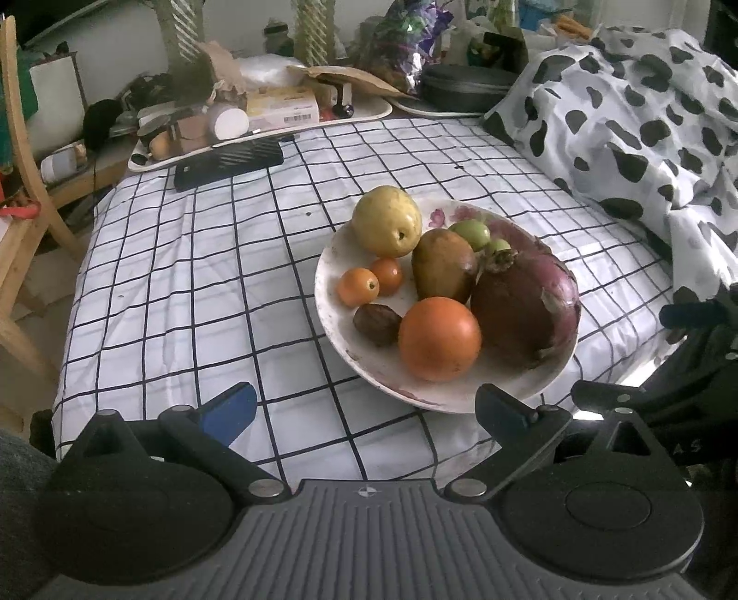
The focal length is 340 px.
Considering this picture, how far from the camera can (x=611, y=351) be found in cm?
24.6

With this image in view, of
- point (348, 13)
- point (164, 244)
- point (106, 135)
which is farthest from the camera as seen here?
point (348, 13)

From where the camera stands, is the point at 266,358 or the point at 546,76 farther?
the point at 546,76

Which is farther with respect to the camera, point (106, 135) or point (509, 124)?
point (106, 135)

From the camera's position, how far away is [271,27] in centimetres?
67.8

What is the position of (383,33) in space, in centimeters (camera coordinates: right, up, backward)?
(2.9, 47.7, -45.9)

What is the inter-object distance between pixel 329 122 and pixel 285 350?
0.371m

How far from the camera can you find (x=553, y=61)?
395 mm

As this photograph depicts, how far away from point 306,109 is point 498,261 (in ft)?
1.298

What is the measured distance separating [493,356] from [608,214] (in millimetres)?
316

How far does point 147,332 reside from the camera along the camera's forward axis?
243mm

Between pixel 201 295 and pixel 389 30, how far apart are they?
1.739 feet

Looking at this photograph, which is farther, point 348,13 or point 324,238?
point 348,13

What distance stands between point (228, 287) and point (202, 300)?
0.025 meters

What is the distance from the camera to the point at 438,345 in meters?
0.191

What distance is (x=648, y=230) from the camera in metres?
0.330

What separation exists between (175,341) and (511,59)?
0.770m

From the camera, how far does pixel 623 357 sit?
0.248 metres

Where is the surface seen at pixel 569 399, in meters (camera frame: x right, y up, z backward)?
(0.157, -0.071, -0.225)

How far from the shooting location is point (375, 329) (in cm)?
22.2

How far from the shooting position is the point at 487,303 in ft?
0.676

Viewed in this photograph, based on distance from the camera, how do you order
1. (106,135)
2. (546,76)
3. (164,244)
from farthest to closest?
(106,135), (546,76), (164,244)

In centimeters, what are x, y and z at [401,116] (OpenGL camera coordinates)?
(5.7, 31.3, -50.0)
